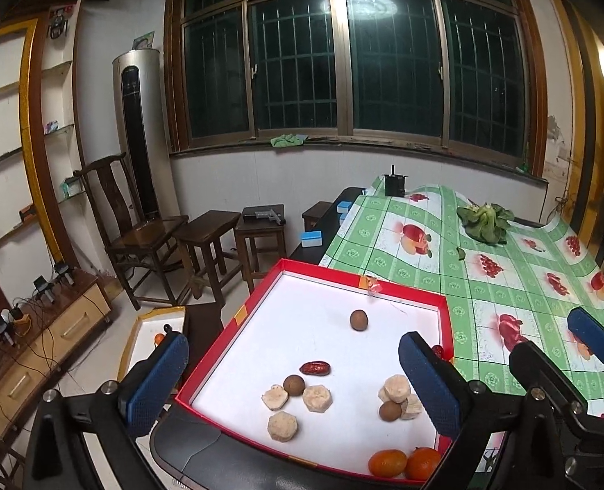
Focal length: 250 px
**Question:** The surface at (x=407, y=386) further away than the surface at (x=270, y=45)?
**Answer:** no

**Question:** Compute the depth of the surface at (x=441, y=384) in camera coordinates.
**Answer:** 0.065 m

**Question:** Is the surface at (x=133, y=124) less than 0.6 m out from the lens?
**Answer:** no

**Question:** What distance separates the surface at (x=270, y=45) from the surface at (x=441, y=384)?
**Answer:** 1.934 m

**Question:** Please tell me the depth of the surface at (x=300, y=133) as seen from the camera.
**Answer:** 1.526 m

**Question:** Could you estimate how far the surface at (x=350, y=299) is from the camera?
**Answer:** 0.345 m

**Question:** Kindly provide the distance between the surface at (x=133, y=124) and the surface at (x=407, y=386).
**Answer:** 1.796 m

**Question:** Depth estimate for the surface at (x=110, y=108), please.
**Answer:** 1.181 m

